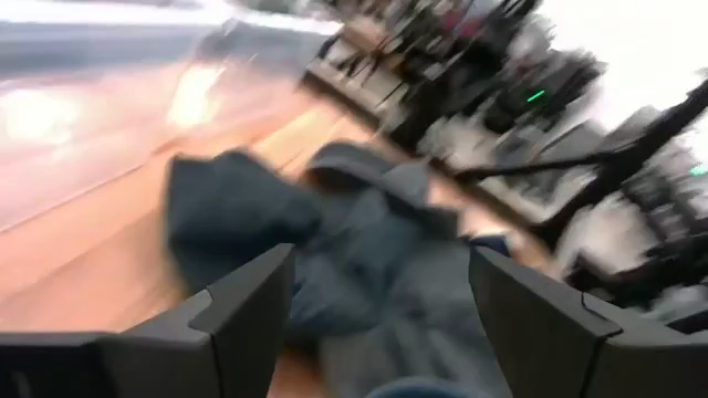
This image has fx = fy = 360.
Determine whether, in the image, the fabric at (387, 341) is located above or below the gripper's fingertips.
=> below
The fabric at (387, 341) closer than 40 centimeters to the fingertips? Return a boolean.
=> true
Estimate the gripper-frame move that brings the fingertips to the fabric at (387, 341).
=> right: 1.6 centimeters / down: 16.0 centimeters / forward: 15.0 centimeters
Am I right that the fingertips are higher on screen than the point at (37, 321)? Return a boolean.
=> true
